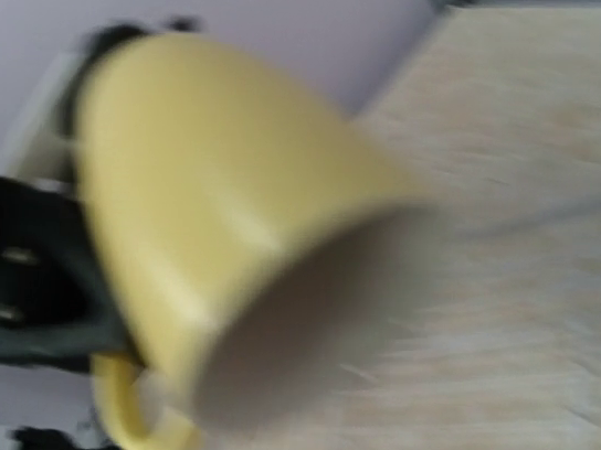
- proximity winner the surface at (140, 263) vs the surface at (102, 355): the surface at (140, 263)
- estimated depth of the surface at (505, 13): 65.6 cm
- the surface at (590, 342) distance from viewpoint: 35.0 cm
